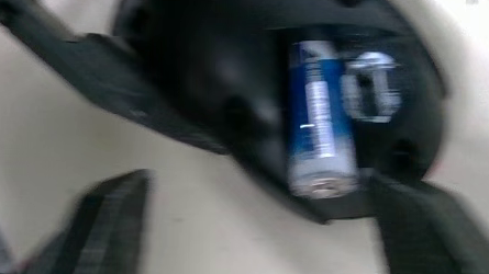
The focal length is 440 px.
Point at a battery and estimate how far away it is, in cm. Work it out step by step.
Pixel: (315, 121)
Endpoints: (323, 41), (323, 198)
Size in the image = 198 − 41 = 157 px
Physical size ≈ 4.1 cm
Distance = focal length × physical size / size in the image = 440 × 4.1 / 157 = 11.5 cm
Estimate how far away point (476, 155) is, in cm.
11.6
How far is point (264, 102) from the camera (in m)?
0.112
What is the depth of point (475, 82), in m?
0.119
